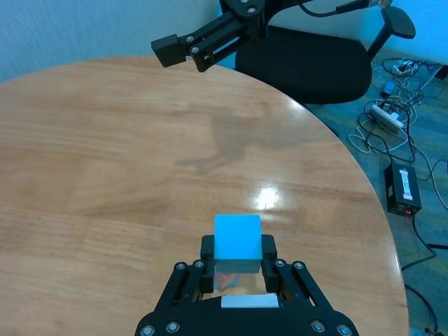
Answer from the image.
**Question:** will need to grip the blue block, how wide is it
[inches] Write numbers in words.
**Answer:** one inch

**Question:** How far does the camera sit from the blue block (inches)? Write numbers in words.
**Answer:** six inches

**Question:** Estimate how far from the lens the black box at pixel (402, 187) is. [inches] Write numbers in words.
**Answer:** forty-six inches

